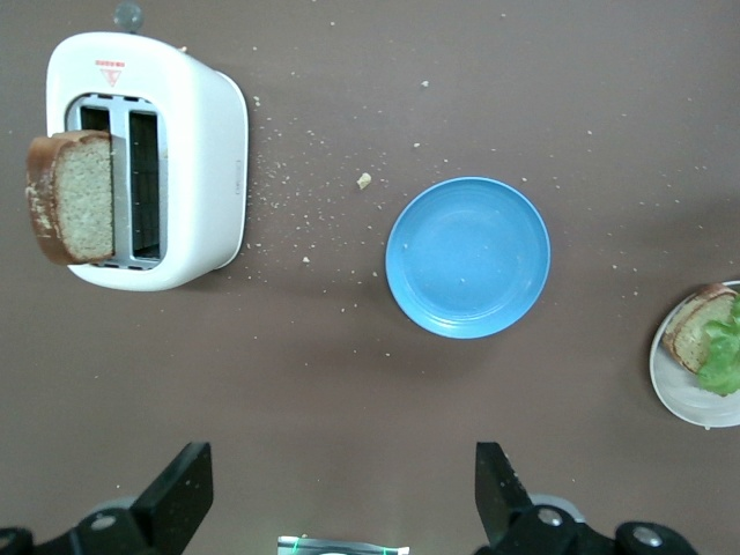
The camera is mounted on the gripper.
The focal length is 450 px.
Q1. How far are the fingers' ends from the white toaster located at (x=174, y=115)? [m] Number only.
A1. 0.336

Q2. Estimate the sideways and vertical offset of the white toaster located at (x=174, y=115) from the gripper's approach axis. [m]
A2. left 0.160 and up 0.185

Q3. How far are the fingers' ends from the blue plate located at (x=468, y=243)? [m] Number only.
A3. 0.424

